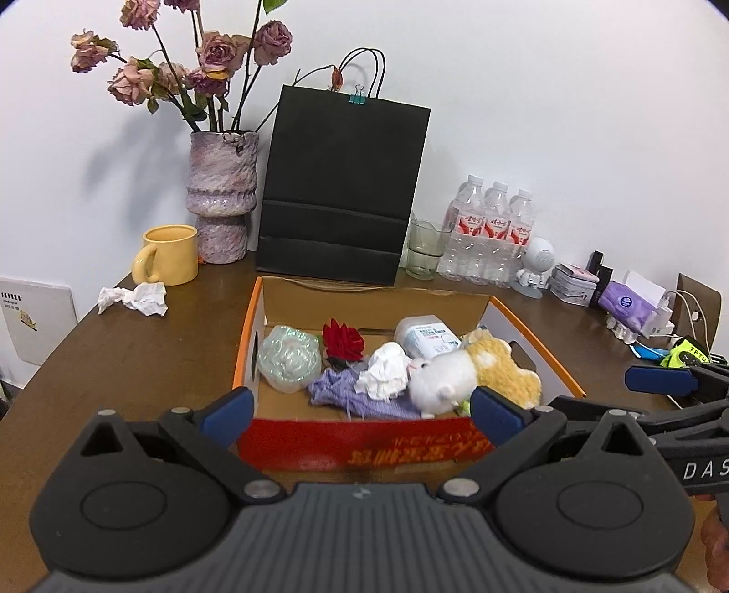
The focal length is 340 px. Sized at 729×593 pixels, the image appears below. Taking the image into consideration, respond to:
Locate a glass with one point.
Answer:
[424,251]

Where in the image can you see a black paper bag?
(342,192)

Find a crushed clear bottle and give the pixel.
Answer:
[288, 361]

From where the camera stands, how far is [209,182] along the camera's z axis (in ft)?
1.639

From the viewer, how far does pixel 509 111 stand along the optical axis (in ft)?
1.940

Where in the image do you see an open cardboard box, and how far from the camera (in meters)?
(365, 449), 0.246 meters

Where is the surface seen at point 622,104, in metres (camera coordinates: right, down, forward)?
(0.672, -0.520, 0.568)

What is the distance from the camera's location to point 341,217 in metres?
0.564

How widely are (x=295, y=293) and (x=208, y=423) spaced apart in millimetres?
326

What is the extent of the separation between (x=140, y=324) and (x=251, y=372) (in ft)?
0.724

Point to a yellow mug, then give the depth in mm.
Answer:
(169, 256), 462 mm

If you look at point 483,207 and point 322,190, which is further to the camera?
point 483,207

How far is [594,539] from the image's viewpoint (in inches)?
1.45

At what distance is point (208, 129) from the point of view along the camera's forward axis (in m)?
0.479

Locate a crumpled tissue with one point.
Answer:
(135, 299)

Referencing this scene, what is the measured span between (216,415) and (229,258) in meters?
0.537

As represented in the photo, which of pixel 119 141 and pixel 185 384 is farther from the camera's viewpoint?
pixel 119 141

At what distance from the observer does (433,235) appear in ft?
2.104

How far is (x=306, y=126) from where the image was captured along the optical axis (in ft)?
1.622

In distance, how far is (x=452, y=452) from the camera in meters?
0.271

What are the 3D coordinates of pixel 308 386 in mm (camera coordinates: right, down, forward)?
(-53, 79, 323)

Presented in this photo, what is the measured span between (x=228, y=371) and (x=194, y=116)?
41.3 centimetres

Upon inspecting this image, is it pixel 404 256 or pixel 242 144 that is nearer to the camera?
pixel 242 144
